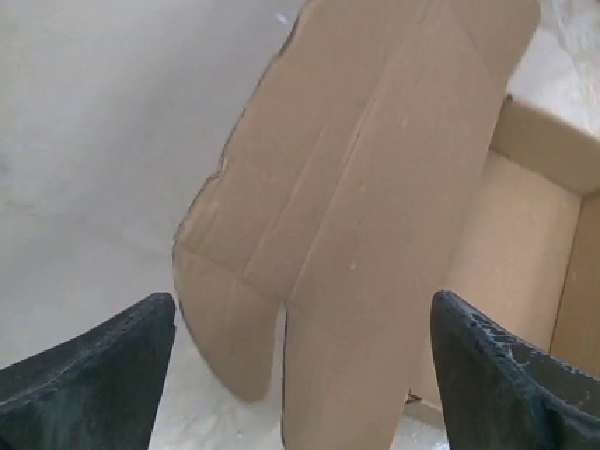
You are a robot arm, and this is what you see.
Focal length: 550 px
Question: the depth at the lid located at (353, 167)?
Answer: roughly 214 millimetres

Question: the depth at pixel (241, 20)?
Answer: roughly 348 millimetres

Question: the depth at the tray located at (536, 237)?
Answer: roughly 343 millimetres

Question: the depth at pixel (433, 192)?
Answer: roughly 252 millimetres

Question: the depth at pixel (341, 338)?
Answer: roughly 211 millimetres

